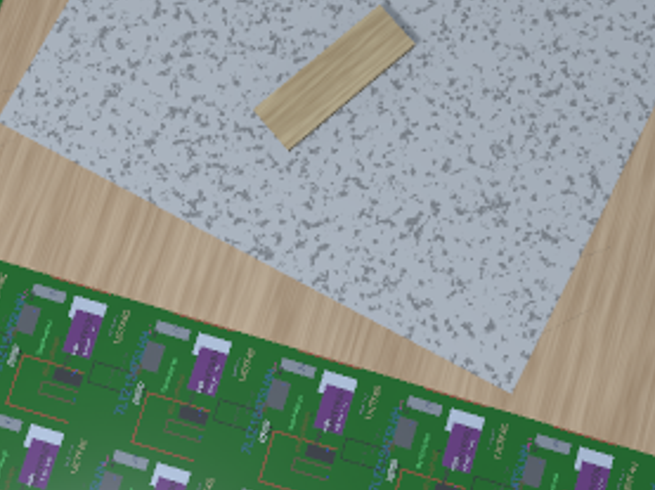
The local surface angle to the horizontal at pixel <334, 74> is 0°.
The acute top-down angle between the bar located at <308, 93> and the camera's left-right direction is 40°.
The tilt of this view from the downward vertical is 8°.
